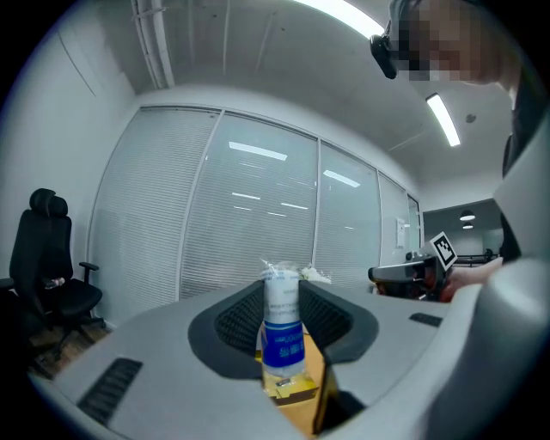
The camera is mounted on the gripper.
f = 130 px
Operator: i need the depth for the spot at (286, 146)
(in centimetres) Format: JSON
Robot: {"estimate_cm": 123.4}
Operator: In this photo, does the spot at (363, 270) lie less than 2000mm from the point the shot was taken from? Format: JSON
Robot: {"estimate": true}
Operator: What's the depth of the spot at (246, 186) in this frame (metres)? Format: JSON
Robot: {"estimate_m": 1.065}
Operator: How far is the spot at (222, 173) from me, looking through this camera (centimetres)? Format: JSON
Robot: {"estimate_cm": 101.7}
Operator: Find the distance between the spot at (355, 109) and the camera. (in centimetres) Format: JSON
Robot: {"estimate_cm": 175.3}
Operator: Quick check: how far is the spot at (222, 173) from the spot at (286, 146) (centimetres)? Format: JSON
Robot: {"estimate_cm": 70.4}
